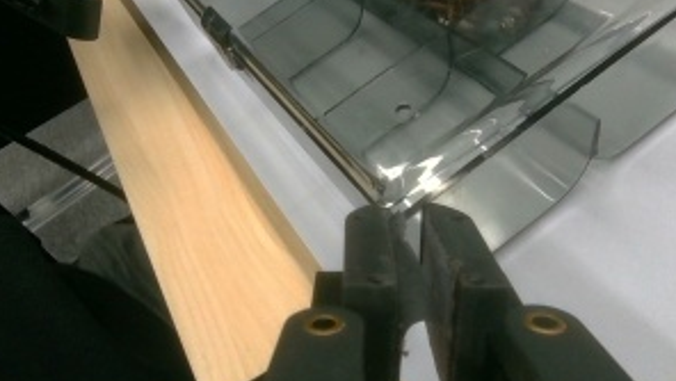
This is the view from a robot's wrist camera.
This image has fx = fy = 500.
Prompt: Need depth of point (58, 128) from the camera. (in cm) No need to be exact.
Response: 149 centimetres.

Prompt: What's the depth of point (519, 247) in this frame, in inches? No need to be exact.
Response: 6 inches.

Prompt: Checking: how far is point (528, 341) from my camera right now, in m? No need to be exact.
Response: 0.06 metres.

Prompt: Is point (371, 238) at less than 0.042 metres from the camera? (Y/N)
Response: N.

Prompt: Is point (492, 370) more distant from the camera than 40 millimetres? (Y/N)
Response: Y.

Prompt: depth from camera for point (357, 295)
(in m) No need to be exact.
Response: 0.07 metres.

